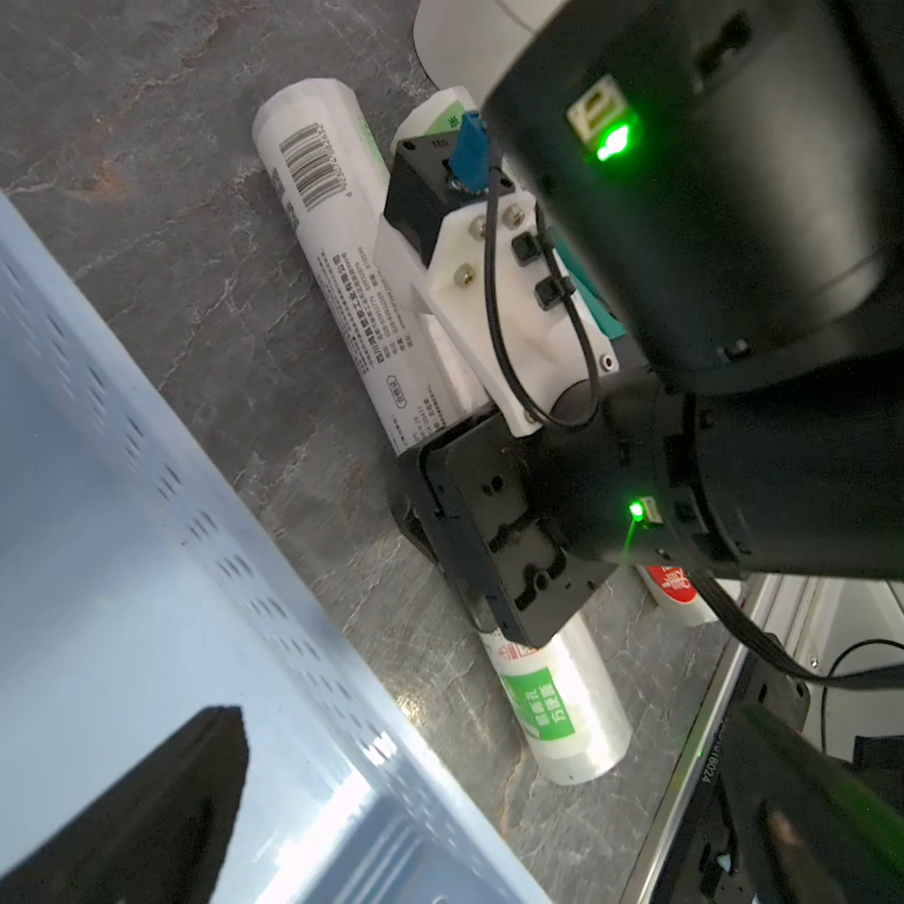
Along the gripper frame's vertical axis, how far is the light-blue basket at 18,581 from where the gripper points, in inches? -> It's 0.9 inches down in the gripper's frame.
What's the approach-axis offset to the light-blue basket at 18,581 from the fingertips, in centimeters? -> It's 6.6 centimeters.
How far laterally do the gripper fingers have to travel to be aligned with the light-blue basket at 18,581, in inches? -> I'd say 5.8 inches to the left.
